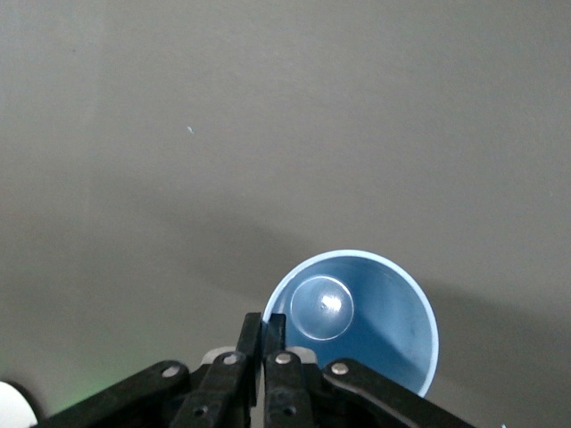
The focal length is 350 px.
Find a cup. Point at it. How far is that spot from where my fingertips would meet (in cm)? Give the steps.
Where the fingertips would meet: pixel (266, 348), depth ≈ 16.4 cm
Cup: pixel (357, 316), depth ≈ 22.0 cm
Forward = object depth - fingertip depth = 22.0 - 16.4 = 5.6 cm
Right of the fingertips ≈ 5.4 cm
Down from the fingertips ≈ 0.1 cm
Straight-line distance = sqrt(forward^2 + right^2 + down^2) = sqrt(5.6^2 + 5.4^2 + 0.1^2) = 7.8 cm
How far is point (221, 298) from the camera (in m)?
0.385
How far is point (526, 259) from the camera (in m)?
0.277
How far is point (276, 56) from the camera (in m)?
0.329
